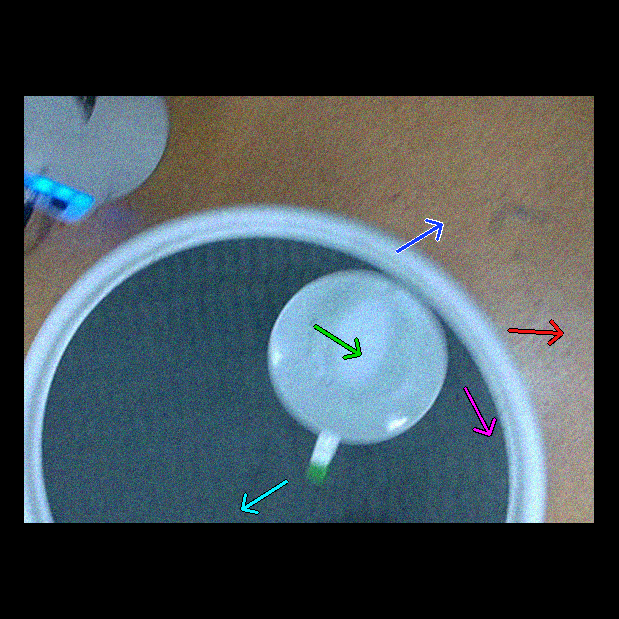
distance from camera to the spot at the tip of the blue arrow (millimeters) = 474
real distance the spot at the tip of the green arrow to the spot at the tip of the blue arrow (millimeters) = 220
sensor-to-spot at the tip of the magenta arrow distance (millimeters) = 295
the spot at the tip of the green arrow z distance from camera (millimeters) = 297
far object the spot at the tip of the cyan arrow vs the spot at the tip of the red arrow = spot at the tip of the red arrow
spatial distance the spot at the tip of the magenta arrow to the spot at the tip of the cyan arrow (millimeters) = 146
